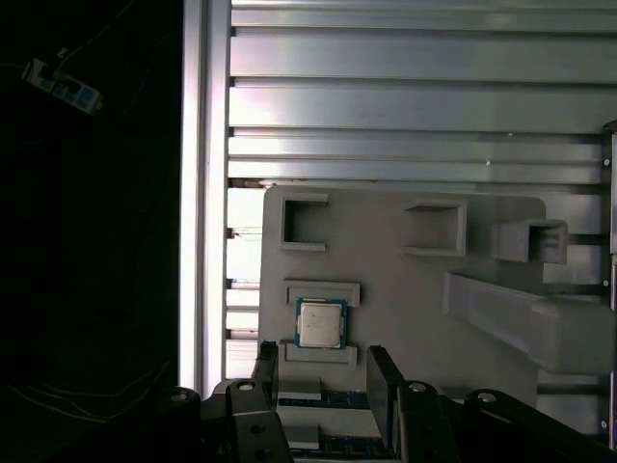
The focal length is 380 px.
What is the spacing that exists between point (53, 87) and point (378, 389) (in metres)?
1.365

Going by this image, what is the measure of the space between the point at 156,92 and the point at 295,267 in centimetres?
105.3

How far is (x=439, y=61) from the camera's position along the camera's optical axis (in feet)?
0.978

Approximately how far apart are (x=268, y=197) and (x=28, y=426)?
4.403 ft

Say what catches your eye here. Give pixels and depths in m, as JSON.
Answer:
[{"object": "cpu", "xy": [319, 323], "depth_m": 0.281}, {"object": "grey holder tray", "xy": [405, 290], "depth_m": 0.293}]

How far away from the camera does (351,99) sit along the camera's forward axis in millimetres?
300

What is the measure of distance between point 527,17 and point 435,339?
26.2cm

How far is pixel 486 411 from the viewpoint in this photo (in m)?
0.100

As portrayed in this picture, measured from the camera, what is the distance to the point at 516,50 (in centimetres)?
29.7

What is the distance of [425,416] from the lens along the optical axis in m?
0.094

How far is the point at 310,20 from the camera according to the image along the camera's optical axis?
299mm

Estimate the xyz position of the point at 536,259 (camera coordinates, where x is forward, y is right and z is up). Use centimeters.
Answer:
(27.6, 16.7, -1.5)

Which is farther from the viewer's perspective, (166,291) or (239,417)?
(166,291)

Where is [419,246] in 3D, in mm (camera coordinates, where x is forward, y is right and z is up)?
(292, 87, -6)

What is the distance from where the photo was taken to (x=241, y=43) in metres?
0.300

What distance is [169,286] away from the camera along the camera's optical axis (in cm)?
113.3

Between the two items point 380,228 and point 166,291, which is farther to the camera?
point 166,291

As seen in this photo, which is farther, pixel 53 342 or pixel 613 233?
pixel 53 342
